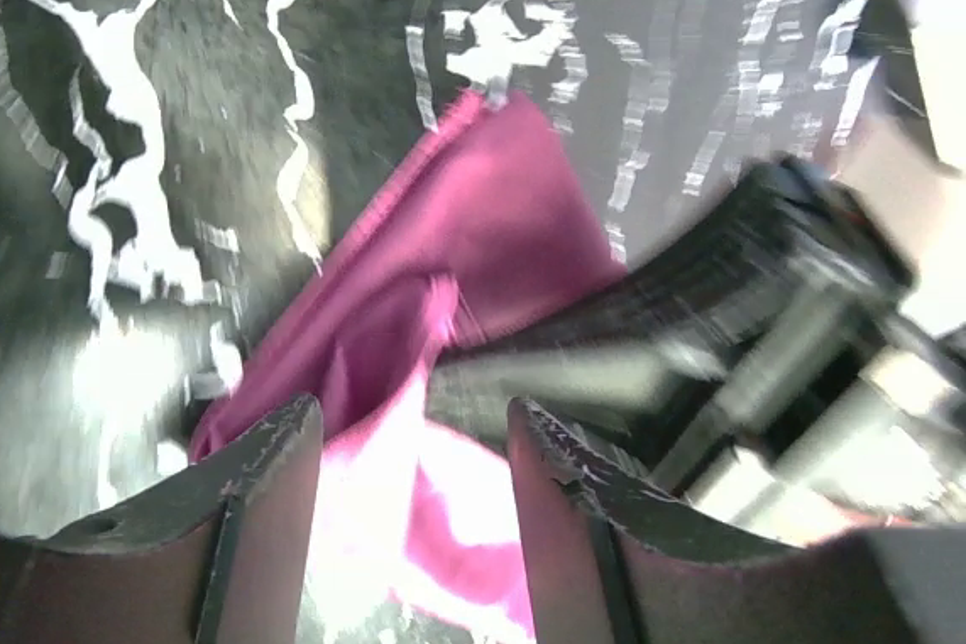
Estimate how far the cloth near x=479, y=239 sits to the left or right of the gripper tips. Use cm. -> Probably 1.7 centimetres to the right.
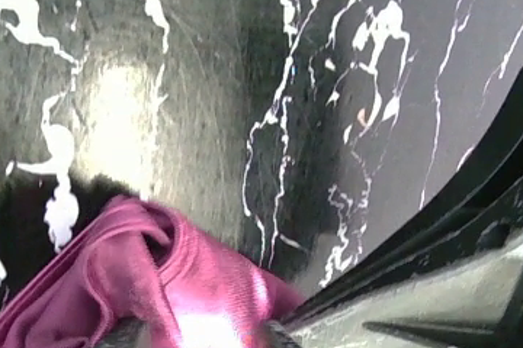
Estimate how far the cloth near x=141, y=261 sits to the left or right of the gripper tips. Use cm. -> Probably 1.3 centimetres to the left.
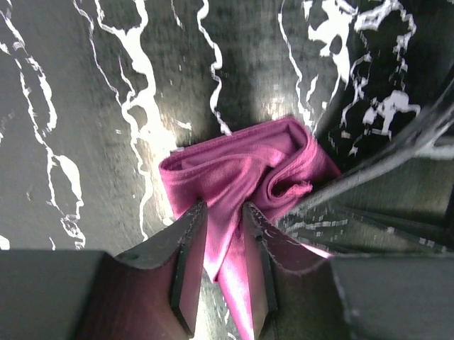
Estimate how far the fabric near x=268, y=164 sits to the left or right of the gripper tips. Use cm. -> Probably 2.3 centimetres to the right.
